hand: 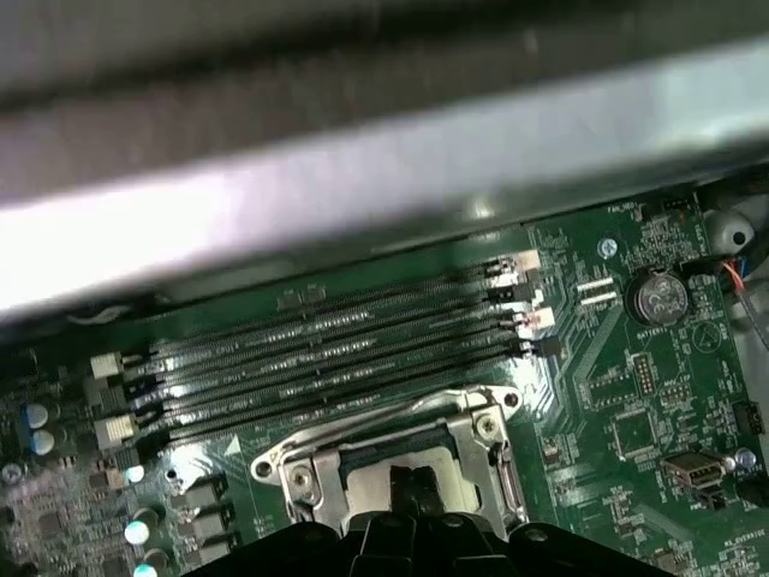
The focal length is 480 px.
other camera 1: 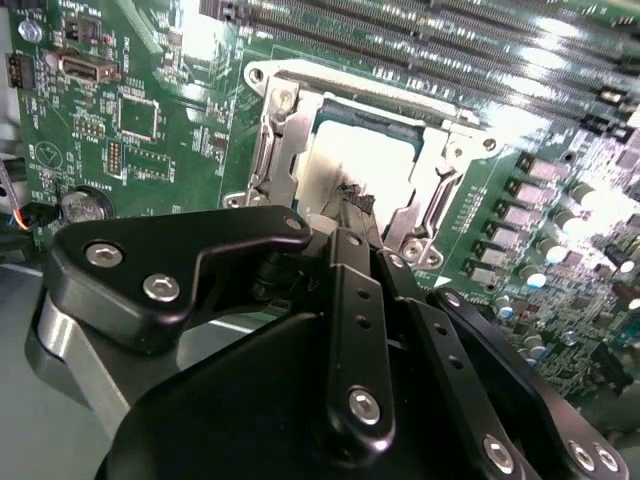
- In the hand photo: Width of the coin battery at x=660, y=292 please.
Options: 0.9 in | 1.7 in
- 0.9 in
